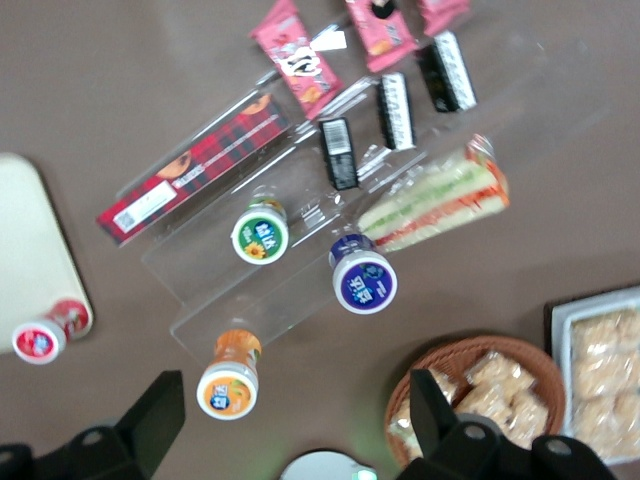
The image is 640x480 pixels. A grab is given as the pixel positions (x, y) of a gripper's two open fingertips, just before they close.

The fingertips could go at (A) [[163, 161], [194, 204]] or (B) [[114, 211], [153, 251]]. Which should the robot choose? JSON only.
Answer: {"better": "A", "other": "finger_hits_object"}

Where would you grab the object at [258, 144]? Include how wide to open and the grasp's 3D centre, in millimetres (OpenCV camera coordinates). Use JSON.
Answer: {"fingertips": [[179, 147], [214, 192]], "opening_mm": 62, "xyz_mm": [-145, -80, 439]}

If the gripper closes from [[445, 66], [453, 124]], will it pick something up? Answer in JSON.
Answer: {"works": false, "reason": "finger_hits_object"}

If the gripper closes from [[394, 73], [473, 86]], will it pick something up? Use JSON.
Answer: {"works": false, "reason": "blocked"}

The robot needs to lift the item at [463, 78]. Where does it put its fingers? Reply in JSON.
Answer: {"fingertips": [[433, 32], [457, 115]]}

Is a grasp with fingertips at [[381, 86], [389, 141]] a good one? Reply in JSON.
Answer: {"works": false, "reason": "too_narrow"}

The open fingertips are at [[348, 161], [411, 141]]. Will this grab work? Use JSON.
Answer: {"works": false, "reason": "blocked"}

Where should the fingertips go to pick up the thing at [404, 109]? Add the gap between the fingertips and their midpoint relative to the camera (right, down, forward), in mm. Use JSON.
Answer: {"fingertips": [[368, 118], [413, 108]], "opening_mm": 49, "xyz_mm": [71, -135, 407]}

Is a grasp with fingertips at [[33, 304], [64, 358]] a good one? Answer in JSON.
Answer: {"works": true}

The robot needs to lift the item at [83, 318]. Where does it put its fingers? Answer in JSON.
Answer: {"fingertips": [[26, 311], [74, 350]]}

